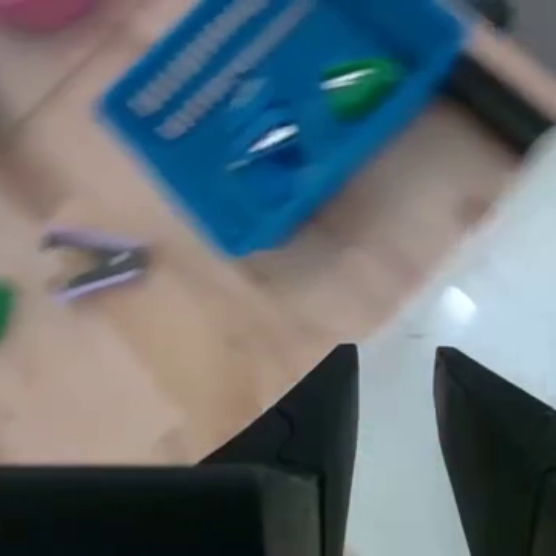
Question: how far ahead of the gripper tips is the blue bin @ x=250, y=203 along its axis
(in m) Number only.
Answer: 0.184

Question: aim check on the blue bin, tolerance 0.03 m
(Y/N)
Answer: N

